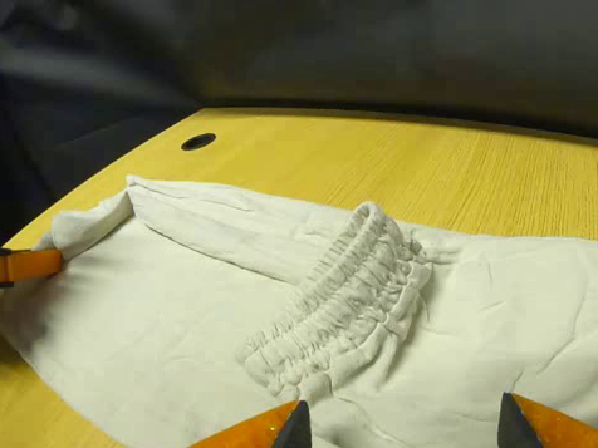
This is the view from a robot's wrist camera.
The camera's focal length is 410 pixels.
What is the distance between the camera and pixel (109, 244)?
Options: 7.6 in | 16.2 in | 34.2 in
16.2 in
Looking at this photo, what's the depth of pixel (542, 298)?
Options: 3.6 in | 17.1 in | 7.9 in
7.9 in
If I'm looking through this camera, how far away is pixel (476, 39)?
Options: 5.7 in | 9.3 in | 15.3 in
15.3 in
For this image, determine the depth of pixel (397, 33).
Options: 66.5 in | 17.1 in | 33.7 in | 8.7 in
17.1 in
Pixel (495, 34) is how far from pixel (109, 244)?
Options: 28.5 in | 13.4 in | 9.2 in | 19.5 in
19.5 in
